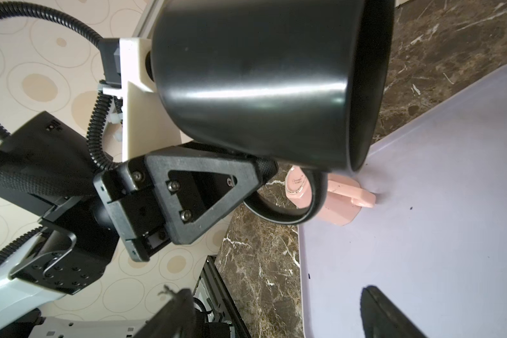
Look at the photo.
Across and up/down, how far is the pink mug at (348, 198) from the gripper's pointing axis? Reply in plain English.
The in-plane displacement from the gripper axis to the pink mug at (348, 198) amounts to 107 millimeters to the right and 87 millimeters down.
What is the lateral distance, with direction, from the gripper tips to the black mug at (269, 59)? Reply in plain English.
Centering the tool tip on the black mug at (269, 59) calls for a sideways translation of 2 millimeters to the left.
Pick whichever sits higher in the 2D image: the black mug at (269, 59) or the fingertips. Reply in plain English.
The black mug at (269, 59) is higher in the 2D image.
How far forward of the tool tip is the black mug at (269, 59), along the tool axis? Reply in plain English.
Along the gripper's pointing direction, the black mug at (269, 59) lies ahead of the fingertips by 23 millimeters.
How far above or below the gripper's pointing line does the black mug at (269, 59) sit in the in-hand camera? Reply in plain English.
In the gripper's frame, the black mug at (269, 59) sits relative to its pointing line, up or down, at 88 millimeters up.
